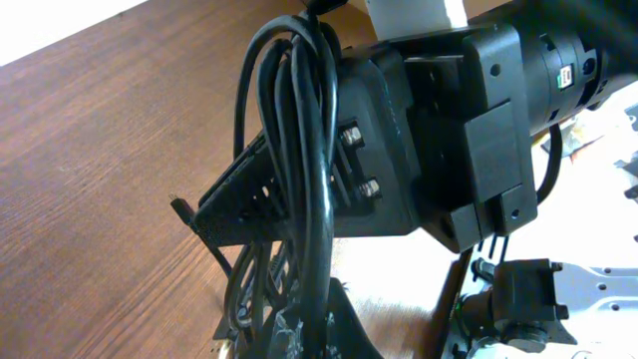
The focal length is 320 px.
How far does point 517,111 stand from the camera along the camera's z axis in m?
0.09

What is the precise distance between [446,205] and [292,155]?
52 mm

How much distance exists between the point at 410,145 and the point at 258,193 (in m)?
0.06

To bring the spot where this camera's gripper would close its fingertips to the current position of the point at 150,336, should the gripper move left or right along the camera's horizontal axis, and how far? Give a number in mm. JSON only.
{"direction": "left", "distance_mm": 188}

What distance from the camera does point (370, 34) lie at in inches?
29.97

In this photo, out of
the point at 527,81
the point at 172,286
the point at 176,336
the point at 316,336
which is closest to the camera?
the point at 316,336

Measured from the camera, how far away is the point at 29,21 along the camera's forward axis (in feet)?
1.56

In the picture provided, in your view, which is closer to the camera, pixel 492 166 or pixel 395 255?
pixel 492 166

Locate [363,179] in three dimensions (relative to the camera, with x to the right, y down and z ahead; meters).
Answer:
(0.015, 0.000, 0.111)

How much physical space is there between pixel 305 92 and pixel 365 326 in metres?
0.41

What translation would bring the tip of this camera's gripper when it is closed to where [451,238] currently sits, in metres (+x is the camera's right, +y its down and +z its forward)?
(0.043, -0.015, 0.009)

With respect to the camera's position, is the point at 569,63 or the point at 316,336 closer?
the point at 316,336

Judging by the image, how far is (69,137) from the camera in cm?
44.7

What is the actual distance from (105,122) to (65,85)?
92 millimetres

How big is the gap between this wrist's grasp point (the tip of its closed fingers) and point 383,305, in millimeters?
388

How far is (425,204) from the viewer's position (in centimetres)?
11.0

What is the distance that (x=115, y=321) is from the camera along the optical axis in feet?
1.17

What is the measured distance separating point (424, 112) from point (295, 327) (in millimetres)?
73

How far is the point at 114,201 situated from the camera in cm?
42.0

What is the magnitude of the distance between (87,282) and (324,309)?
1.337 ft

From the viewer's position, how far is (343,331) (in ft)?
0.21

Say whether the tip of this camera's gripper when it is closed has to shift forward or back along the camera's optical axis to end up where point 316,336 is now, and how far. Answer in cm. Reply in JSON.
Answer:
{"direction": "back", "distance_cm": 2.7}

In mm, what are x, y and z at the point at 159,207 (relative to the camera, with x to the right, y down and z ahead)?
(-215, 37, 432)

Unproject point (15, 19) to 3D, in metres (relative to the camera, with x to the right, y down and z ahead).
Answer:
(-0.437, -0.231, 0.462)

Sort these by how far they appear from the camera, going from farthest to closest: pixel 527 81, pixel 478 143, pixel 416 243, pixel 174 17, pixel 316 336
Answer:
pixel 174 17 → pixel 416 243 → pixel 527 81 → pixel 478 143 → pixel 316 336

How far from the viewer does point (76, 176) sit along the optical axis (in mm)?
424
